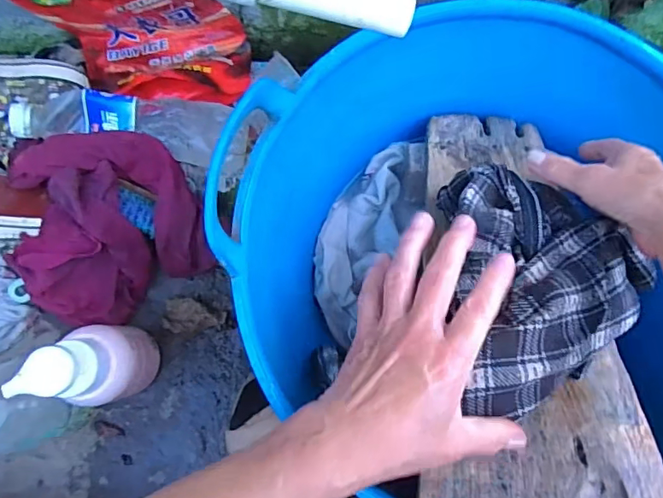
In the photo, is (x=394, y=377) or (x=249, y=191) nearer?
(x=394, y=377)

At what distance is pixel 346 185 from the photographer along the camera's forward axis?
51.2 centimetres

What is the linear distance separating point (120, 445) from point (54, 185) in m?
0.261

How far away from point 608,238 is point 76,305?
487 mm

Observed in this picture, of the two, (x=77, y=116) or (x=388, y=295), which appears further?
(x=77, y=116)

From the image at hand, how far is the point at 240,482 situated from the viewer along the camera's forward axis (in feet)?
0.781

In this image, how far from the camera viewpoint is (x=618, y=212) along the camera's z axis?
12.76 inches

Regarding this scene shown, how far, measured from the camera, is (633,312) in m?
0.357

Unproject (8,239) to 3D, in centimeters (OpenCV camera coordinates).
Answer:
(-31.8, -1.0, 50.8)

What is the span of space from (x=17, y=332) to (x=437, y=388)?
17.80 inches

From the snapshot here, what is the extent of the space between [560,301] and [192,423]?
37.8cm

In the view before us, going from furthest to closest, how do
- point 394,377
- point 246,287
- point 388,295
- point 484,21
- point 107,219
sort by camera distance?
point 107,219, point 484,21, point 246,287, point 388,295, point 394,377

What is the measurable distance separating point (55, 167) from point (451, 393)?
0.405 meters

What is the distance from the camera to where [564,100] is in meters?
0.446

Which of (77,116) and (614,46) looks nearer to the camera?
(614,46)

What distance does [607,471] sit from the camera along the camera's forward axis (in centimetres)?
31.9

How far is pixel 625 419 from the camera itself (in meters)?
0.336

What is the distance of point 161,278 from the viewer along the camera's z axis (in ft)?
1.745

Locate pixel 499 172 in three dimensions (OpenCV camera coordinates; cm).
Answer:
(13.0, -5.9, 37.6)

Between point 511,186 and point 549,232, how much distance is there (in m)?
0.044

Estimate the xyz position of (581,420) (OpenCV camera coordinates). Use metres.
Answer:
(0.171, 0.117, 0.336)

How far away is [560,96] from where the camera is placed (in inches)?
17.50

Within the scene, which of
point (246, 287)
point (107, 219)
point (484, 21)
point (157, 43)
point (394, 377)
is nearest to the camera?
point (394, 377)
